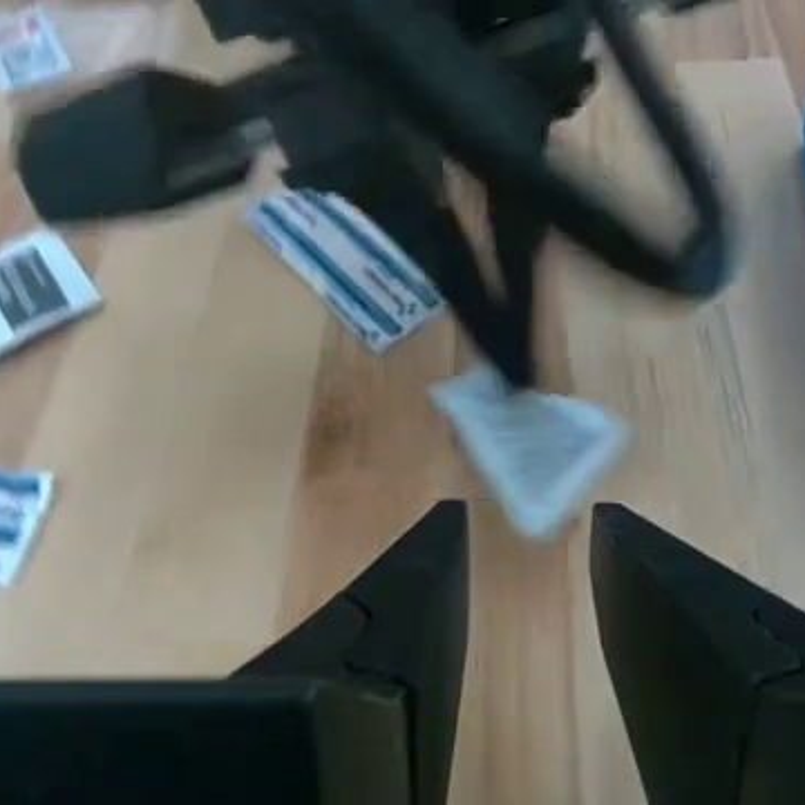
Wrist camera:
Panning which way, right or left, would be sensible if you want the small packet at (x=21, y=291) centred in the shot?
left
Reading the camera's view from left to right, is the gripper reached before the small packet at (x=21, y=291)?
no
